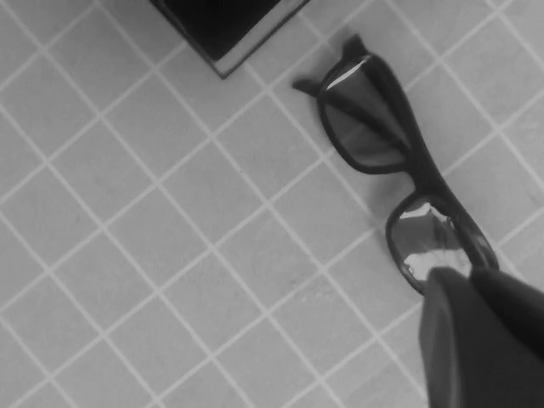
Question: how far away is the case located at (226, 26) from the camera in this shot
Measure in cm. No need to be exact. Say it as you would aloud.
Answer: Twenty-seven centimetres.

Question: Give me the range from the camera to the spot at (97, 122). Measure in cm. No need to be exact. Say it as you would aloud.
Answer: Thirty centimetres.

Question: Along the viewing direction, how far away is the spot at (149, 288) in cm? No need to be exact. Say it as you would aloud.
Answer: Thirty-one centimetres.

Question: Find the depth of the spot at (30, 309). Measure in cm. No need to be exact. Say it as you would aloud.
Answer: Thirty-one centimetres.

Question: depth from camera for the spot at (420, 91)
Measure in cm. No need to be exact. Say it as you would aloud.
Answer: Twenty-nine centimetres.

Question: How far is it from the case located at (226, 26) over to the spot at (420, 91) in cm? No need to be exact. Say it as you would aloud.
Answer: Eleven centimetres.

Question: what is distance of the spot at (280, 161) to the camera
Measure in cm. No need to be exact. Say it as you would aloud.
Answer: Thirty centimetres.

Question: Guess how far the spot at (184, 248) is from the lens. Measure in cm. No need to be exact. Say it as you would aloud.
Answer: Thirty centimetres.

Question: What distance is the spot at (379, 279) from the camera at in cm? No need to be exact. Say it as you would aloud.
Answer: Thirty centimetres.

